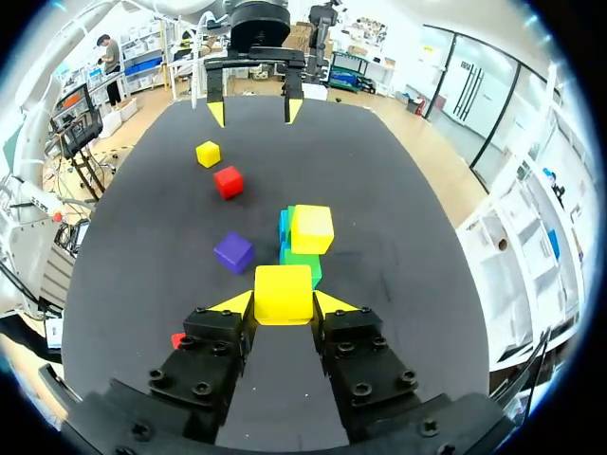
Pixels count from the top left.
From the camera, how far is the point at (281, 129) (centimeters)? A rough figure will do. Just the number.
41
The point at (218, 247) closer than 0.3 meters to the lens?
yes
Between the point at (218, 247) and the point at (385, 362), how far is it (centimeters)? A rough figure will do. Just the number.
19
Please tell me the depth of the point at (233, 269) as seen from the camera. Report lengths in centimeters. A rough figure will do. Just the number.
21
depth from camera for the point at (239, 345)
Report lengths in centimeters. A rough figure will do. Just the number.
6
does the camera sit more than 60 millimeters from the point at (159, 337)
yes
